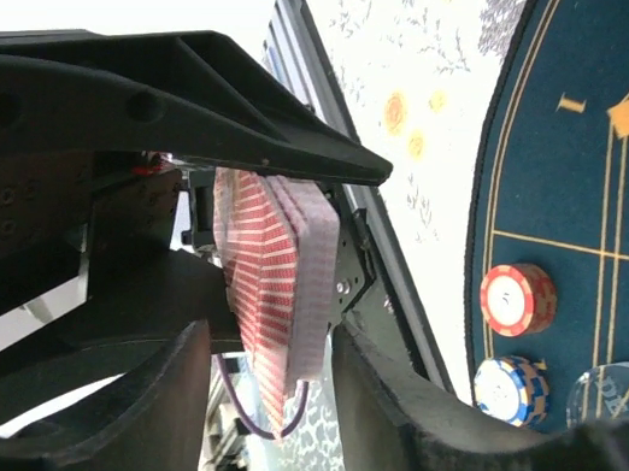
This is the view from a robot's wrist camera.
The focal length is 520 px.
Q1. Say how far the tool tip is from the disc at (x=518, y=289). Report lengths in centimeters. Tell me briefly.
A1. 18.8 centimeters from the fingertips.

